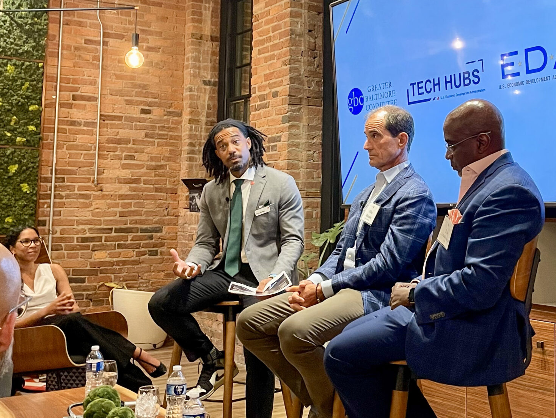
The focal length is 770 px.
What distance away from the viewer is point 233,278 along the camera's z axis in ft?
12.2

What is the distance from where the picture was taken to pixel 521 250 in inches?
83.1

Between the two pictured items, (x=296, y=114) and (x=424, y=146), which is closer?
(x=424, y=146)

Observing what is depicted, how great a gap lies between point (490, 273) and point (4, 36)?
19.3 ft

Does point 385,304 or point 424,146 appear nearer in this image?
point 385,304

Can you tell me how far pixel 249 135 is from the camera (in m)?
3.93

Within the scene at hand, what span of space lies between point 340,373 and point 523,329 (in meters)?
0.60

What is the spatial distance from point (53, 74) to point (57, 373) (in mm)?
3453

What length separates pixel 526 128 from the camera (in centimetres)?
314

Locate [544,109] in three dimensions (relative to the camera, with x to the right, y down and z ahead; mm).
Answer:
(1089, -409, 3050)

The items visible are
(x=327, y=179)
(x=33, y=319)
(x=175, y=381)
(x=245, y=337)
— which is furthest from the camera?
(x=327, y=179)

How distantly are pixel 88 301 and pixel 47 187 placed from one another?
1.09 meters

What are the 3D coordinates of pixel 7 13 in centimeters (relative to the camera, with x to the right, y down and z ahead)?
(-235, -171, 687)

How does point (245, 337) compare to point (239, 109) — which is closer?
point (245, 337)

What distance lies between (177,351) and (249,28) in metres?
3.81

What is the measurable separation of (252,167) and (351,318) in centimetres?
129

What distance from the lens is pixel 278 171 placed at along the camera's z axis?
393 centimetres

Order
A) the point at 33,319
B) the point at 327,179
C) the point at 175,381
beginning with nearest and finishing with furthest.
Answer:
1. the point at 175,381
2. the point at 33,319
3. the point at 327,179

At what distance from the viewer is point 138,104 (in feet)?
24.0

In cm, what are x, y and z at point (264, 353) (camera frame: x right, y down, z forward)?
(-5, 59, 315)

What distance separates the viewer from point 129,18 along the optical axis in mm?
7233

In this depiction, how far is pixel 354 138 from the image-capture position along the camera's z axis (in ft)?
14.0

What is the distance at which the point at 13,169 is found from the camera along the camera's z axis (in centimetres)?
684
